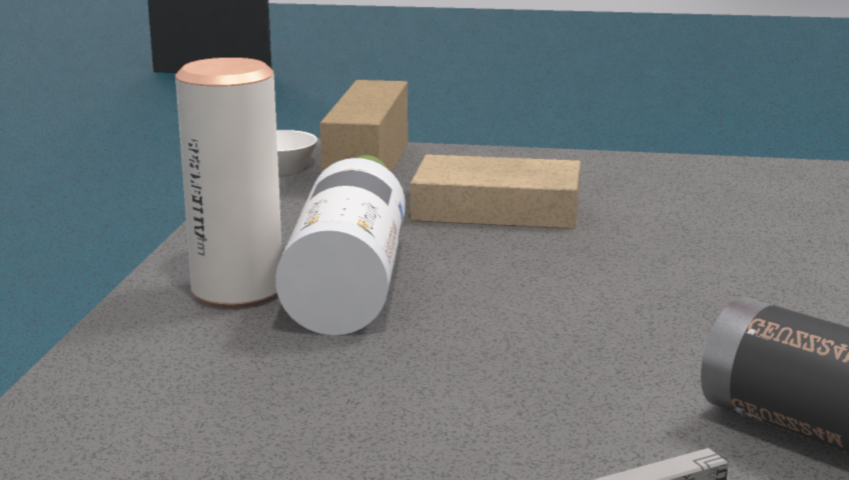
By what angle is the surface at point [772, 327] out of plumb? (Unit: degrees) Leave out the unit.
64
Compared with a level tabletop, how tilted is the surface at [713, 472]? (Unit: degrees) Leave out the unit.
89
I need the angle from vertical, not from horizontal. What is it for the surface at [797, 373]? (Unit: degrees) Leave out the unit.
26
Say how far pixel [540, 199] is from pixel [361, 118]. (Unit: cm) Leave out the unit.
15
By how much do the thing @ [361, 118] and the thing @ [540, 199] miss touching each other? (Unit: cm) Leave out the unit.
3
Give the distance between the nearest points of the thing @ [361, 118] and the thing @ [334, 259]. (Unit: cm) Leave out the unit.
5
